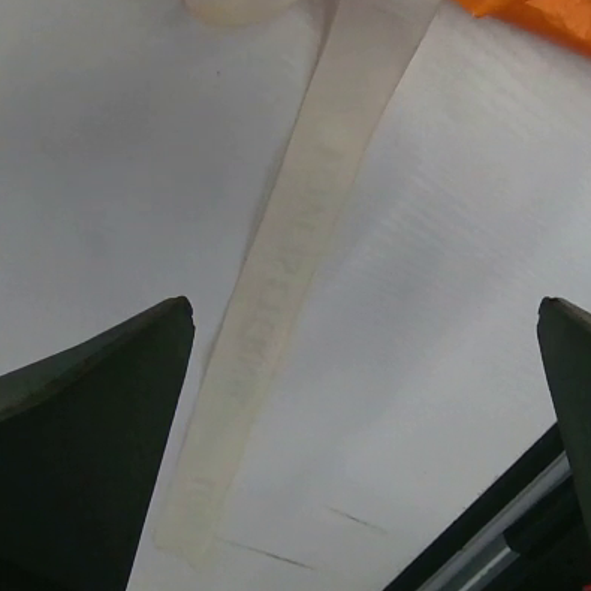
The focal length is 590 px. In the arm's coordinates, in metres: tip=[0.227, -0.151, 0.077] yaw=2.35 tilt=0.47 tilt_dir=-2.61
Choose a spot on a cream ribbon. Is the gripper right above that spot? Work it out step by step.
Cream ribbon: at (322, 175)
Going straight down, the gripper lands at: (345, 220)
Gap right in the image ≈ -0.008 m
Gap up in the image ≈ 0.016 m
Image right, in the arm's axes = (cos(yaw), sin(yaw)) = (cos(2.35), sin(2.35)) = (-0.703, 0.711)
Image up, in the arm's axes = (-sin(yaw), cos(yaw)) = (-0.711, -0.703)
Move = gap right × image right + gap up × image up = -0.008 × (-0.703, 0.711) + 0.016 × (-0.711, -0.703) = (-0.006, -0.017) m
Goal = tip + move = (0.227, -0.151) + (-0.006, -0.017) = (0.221, -0.168) m
Length of the move = √((-0.006)² + (-0.017)²) = 0.018 m
Lined up (within 0.02 m)? 0.018 < 0.02, so yes
